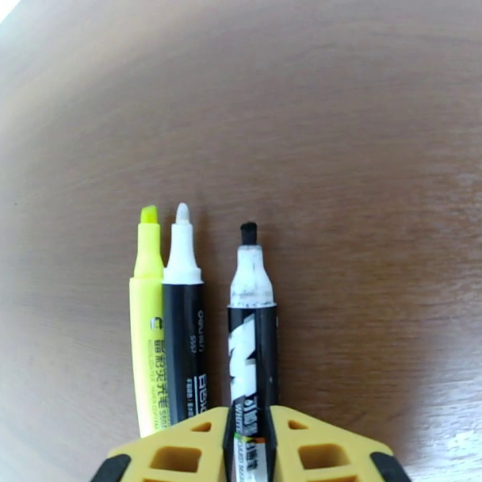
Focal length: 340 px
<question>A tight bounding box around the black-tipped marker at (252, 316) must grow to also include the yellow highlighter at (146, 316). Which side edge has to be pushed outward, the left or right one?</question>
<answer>Left.</answer>
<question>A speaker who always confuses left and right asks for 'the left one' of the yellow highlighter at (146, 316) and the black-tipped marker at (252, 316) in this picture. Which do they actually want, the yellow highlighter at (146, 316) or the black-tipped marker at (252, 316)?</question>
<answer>The black-tipped marker.</answer>
